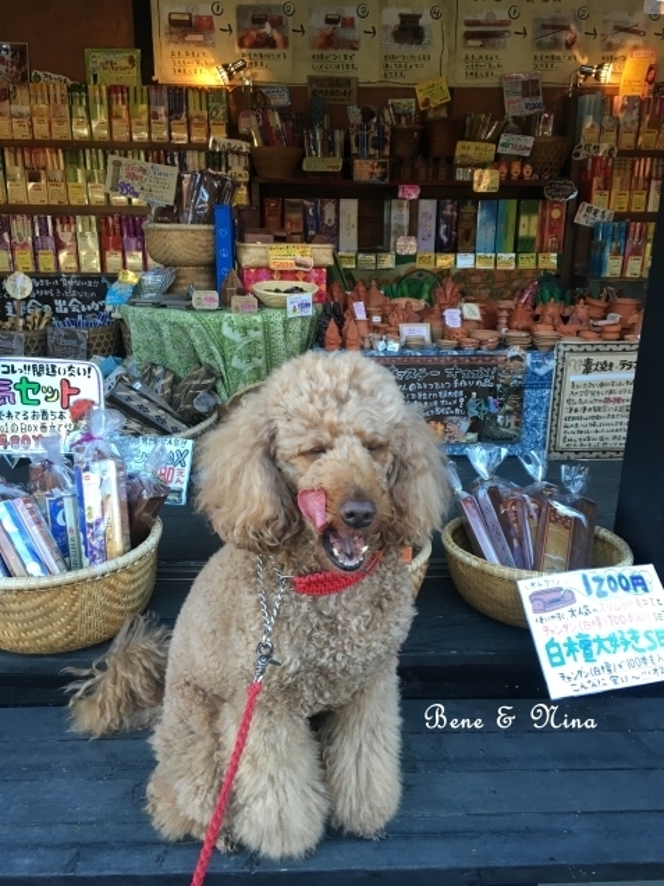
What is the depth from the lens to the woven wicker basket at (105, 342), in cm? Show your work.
Edges: (104, 324), (104, 356)
True span across the line of sight ~ 22.1 cm
Span in the image = 356 - 324 = 32 px
Focal length ~ 670 px
Depth = focal length * true span / span in the image = 670 * 22.1 / 32 = 462.7 cm
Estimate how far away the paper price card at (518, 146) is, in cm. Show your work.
Edges: (498, 142), (532, 147)
True span across the line of sight ~ 27.4 cm
Span in the image = sqrt((532 - 498)**2 + (147 - 142)**2) = 34 px
Depth = focal length * true span / span in the image = 670 * 27.4 / 34 = 539.9 cm
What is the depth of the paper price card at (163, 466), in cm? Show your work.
Edges: (124, 459), (193, 459)
True span across the line of sight ~ 28.1 cm
Span in the image = 193 - 124 = 69 px
Depth = focal length * true span / span in the image = 670 * 28.1 / 69 = 272.9 cm
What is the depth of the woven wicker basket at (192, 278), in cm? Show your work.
Edges: (170, 287), (214, 287)
True span across the line of sight ~ 25.0 cm
Span in the image = 214 - 170 = 44 px
Depth = focal length * true span / span in the image = 670 * 25.0 / 44 = 380.7 cm
